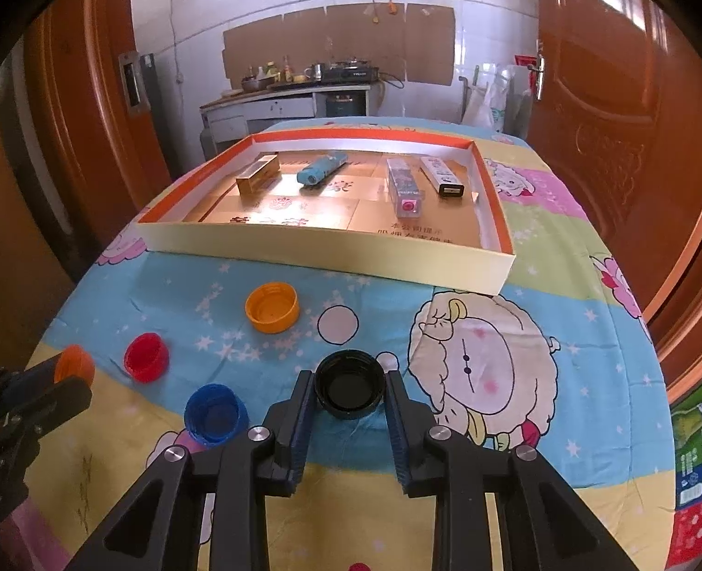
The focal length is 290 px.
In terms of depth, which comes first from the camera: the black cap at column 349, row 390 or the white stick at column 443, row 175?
The black cap is in front.

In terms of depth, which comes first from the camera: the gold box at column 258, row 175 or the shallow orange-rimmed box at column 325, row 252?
The shallow orange-rimmed box is in front.

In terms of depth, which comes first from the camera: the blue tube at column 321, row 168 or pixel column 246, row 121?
The blue tube at column 321, row 168 is in front.

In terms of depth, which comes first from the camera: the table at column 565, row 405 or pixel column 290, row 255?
The table at column 565, row 405 is in front.

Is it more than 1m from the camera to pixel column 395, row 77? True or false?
true

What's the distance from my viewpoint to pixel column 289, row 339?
0.148m from the camera.

